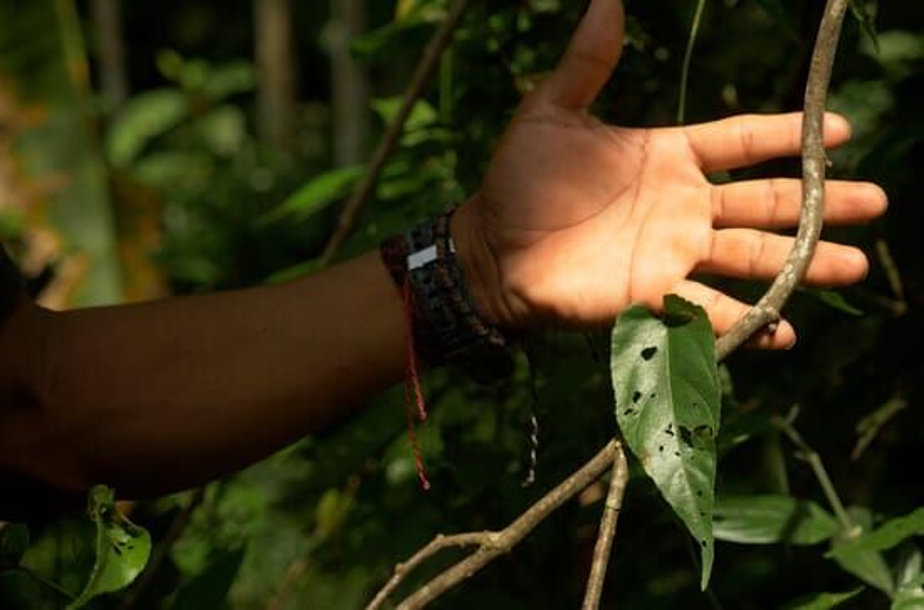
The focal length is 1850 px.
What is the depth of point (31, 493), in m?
0.848
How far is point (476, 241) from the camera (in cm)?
86.3
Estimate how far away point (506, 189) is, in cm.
83.3
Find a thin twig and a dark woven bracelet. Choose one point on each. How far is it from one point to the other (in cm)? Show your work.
Thin twig: at (817, 471), depth ≈ 84.5 cm
Dark woven bracelet: at (444, 303), depth ≈ 86.1 cm
Gap across the image ≈ 18.7 cm
Depth gap = 86.1 − 84.5 = 1.6 cm
Total distance = √(gap across the image² + depth gap²) = √(18.7² + 1.6²) = 18.8 cm
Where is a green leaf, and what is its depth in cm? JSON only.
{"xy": [671, 407], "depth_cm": 68.2}
